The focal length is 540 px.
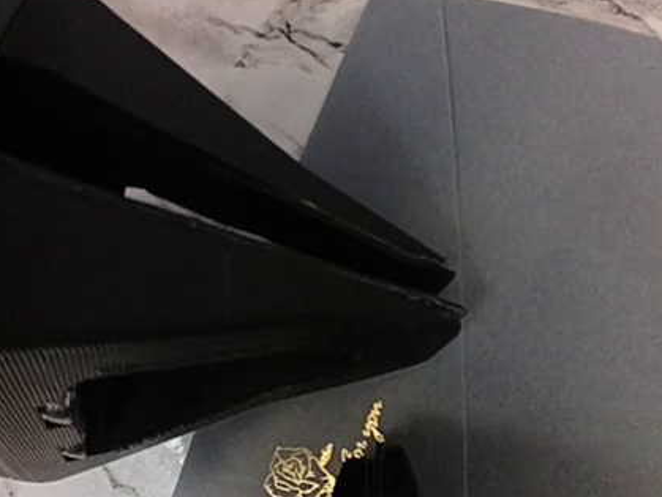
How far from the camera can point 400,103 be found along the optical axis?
0.12 metres

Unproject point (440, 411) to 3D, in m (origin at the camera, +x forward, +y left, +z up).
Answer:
(0.100, -0.020, -0.031)

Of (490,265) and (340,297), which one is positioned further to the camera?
(490,265)

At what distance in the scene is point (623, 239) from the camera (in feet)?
0.31

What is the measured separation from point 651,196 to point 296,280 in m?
0.07

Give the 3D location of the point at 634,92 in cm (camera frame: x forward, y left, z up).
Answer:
(10.1, -6.5, 3.3)

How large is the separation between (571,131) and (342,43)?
5.9cm

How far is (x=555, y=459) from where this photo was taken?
0.298 feet

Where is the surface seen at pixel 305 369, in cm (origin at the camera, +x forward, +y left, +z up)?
(8.9, 0.4, -2.0)

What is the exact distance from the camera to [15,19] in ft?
0.18

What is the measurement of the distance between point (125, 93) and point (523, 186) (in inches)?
3.02

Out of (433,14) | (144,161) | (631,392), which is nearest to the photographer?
(144,161)

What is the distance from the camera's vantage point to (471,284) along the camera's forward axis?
10.3 centimetres

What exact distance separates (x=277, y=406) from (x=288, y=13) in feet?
0.32

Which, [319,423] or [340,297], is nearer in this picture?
[340,297]

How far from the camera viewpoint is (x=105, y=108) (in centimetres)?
6.1

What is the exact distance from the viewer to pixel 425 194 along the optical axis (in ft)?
0.36

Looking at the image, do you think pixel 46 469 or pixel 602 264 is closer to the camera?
pixel 46 469

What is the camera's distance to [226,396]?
87 mm

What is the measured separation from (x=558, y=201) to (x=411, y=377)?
0.148 ft

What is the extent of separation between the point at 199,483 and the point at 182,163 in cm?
7.6

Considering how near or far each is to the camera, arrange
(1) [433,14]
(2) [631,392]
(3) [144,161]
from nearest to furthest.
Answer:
1. (3) [144,161]
2. (2) [631,392]
3. (1) [433,14]

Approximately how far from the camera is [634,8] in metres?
0.10
